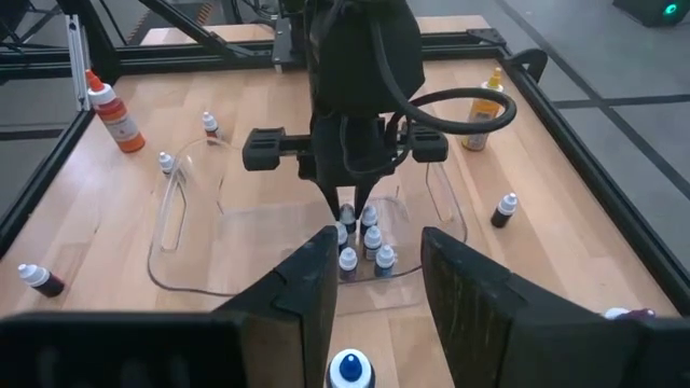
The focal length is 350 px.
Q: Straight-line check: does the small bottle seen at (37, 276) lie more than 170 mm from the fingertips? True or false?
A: true
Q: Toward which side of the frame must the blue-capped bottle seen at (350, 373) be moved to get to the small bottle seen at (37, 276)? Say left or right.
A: left
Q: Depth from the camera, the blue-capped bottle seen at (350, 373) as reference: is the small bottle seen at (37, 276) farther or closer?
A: farther
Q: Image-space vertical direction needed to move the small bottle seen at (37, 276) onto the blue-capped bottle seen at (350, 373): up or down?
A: down
